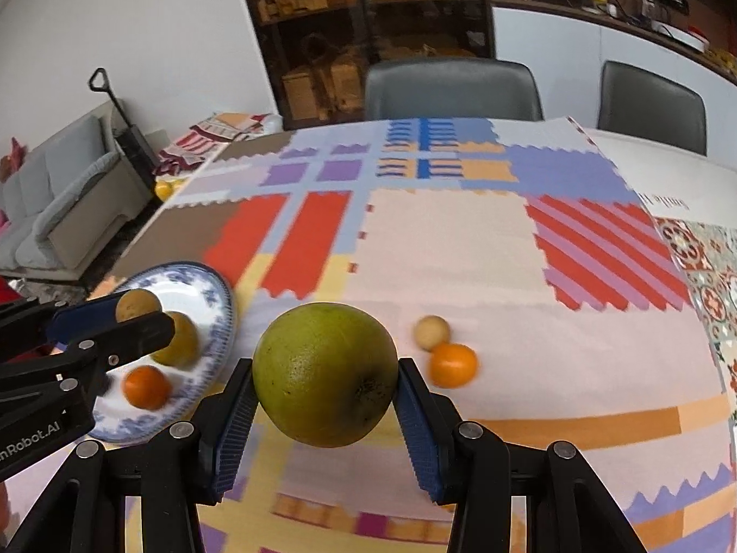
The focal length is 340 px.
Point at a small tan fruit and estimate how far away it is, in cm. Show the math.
Pixel: (432, 331)
Edges: (414, 340), (448, 323)
Span in the image = √((448 - 414)² + (340 - 323)²) = 38 px
Real span ≈ 2.7 cm
Distance = focal length × real span / span in the image = 340 × 2.7 / 38 = 24.2 cm
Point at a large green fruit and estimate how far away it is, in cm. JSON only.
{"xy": [324, 374], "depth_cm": 9.0}
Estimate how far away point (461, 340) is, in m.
0.240
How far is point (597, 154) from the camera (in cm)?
38.6
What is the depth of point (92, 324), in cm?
14.2
